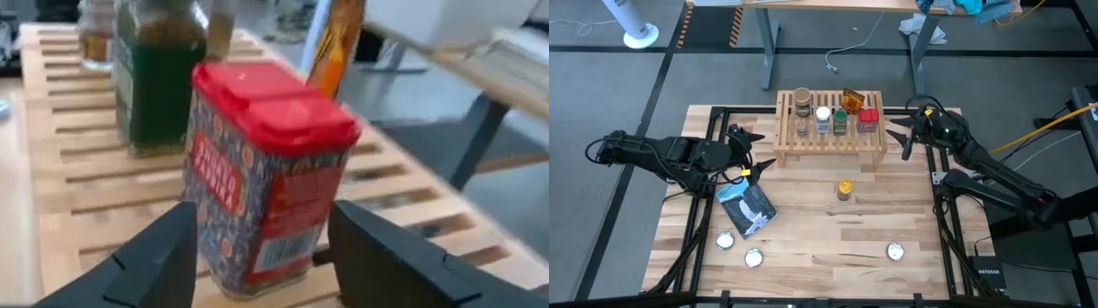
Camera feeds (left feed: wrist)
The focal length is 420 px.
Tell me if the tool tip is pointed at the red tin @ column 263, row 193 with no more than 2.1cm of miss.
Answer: Yes
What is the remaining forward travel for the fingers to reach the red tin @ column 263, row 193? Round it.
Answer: 4cm
